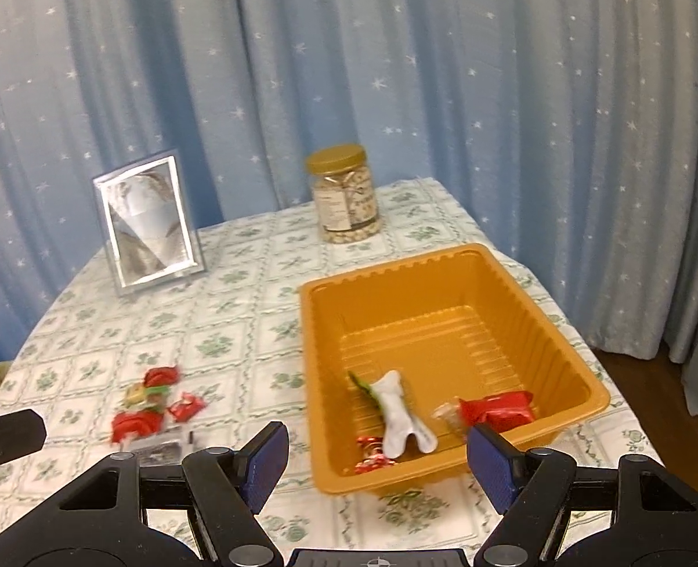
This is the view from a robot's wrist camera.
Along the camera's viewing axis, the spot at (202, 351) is 51.8 cm out.
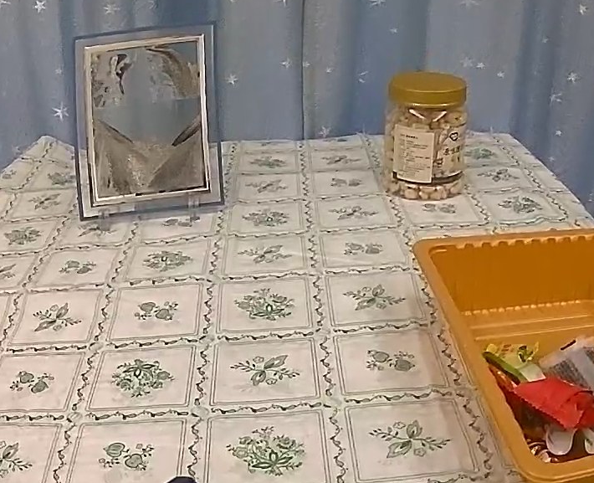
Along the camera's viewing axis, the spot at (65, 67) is 91.7 cm out.
